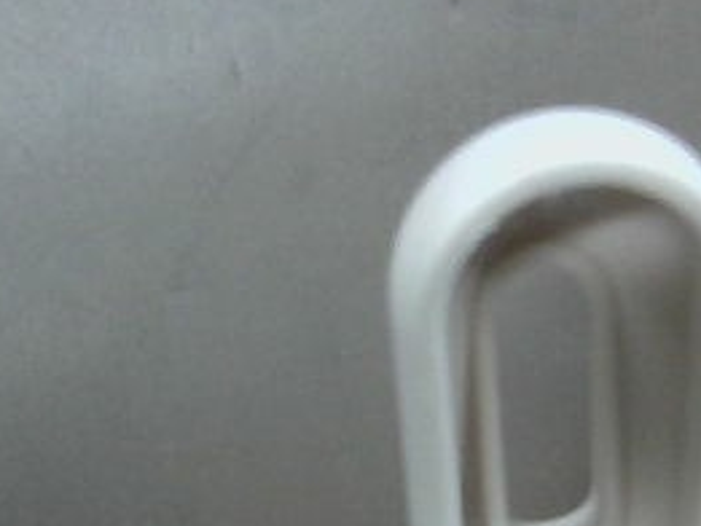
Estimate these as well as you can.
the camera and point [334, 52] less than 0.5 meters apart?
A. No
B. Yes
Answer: B
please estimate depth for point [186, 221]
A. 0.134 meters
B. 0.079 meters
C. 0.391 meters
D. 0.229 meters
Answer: D
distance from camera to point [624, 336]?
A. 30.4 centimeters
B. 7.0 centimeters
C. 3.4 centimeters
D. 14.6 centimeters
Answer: D
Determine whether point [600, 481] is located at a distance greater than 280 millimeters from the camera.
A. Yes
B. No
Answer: B
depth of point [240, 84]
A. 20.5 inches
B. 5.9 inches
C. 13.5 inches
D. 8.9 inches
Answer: D
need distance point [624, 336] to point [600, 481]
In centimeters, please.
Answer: 2.0 centimeters.
